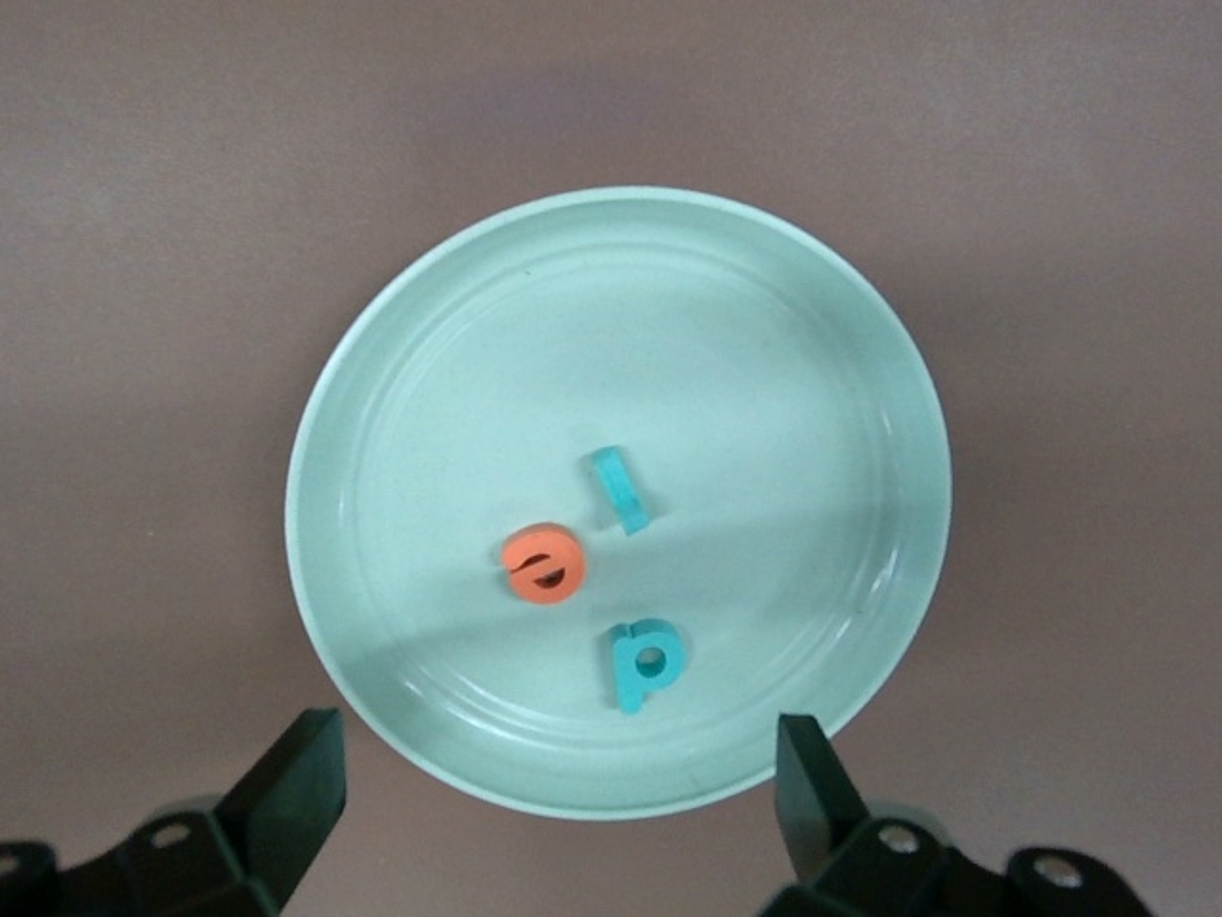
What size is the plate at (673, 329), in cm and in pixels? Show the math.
Physical span ≈ 19.7 cm
Opposite edges: (287, 503), (949, 503)
Span in the image = 949 − 287 = 662 px
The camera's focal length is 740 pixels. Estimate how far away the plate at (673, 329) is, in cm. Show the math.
Depth = focal length × physical span / span in the image = 740 × 19.7 / 662 = 22.0 cm
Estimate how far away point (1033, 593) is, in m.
0.270
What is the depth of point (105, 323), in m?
0.211
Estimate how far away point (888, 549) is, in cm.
24.2
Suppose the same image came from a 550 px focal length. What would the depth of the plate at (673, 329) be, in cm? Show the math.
Depth = focal length × physical span / span in the image = 550 × 19.7 / 662 = 16.4 cm
